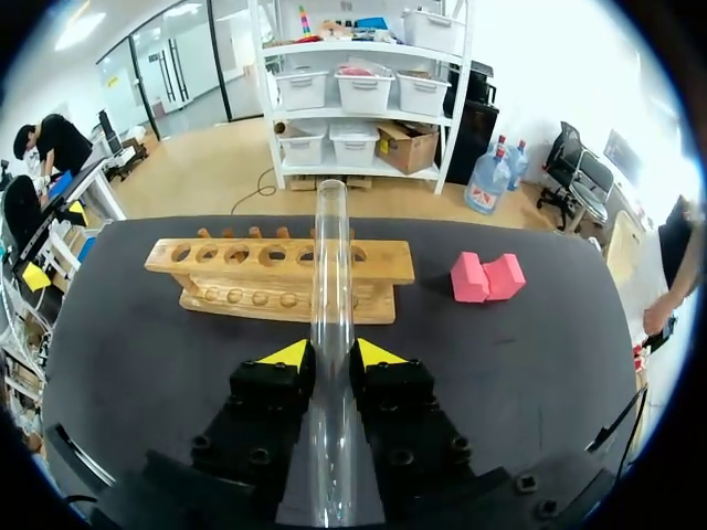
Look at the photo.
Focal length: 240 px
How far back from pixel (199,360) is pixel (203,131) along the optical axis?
approximately 245 centimetres
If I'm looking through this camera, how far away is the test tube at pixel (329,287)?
approximately 12 centimetres
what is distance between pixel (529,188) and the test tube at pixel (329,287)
approximately 261 centimetres
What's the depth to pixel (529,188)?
approximately 171 centimetres
